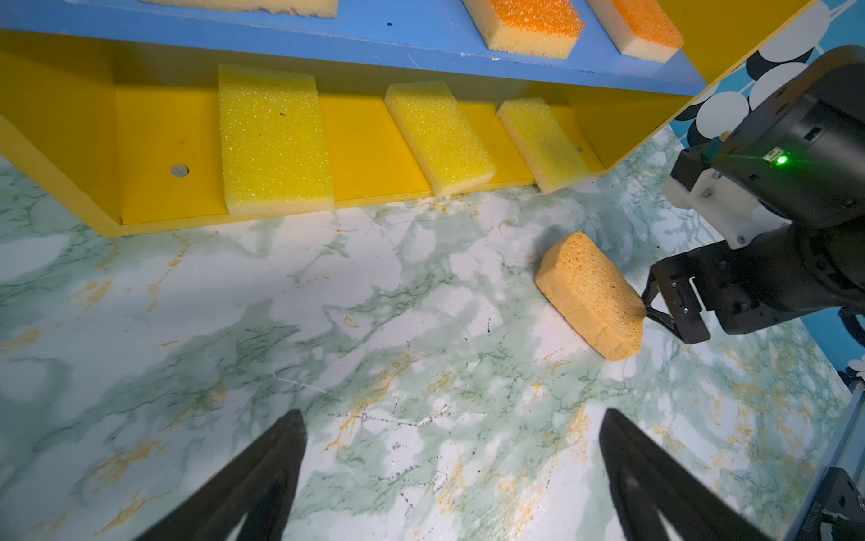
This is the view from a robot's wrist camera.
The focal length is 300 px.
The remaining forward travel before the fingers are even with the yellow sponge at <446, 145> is 247 mm.
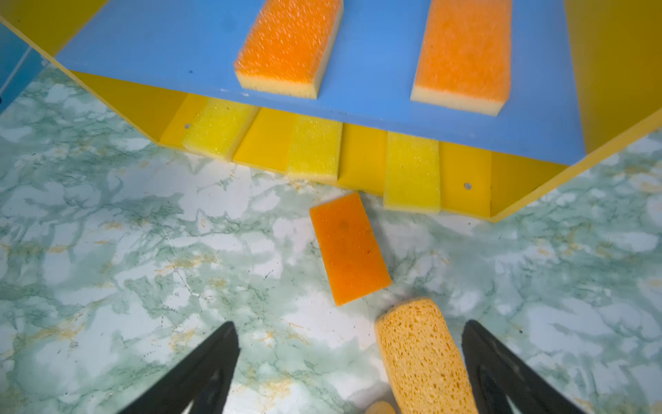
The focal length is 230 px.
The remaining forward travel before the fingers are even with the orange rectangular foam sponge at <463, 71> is 156 mm.
